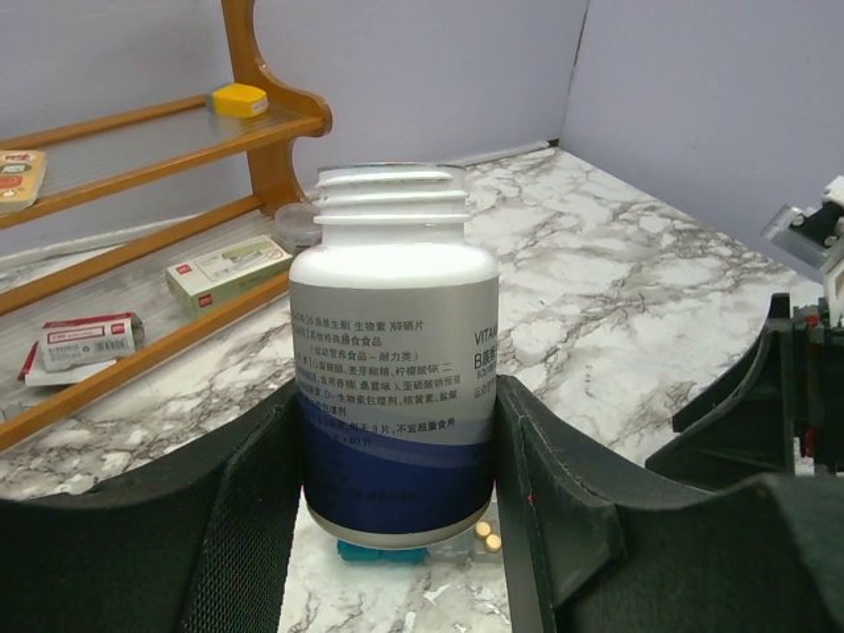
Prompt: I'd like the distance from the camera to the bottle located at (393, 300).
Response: 104 mm

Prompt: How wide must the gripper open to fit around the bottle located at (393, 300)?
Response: 45 mm

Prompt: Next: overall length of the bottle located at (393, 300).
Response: 84 mm

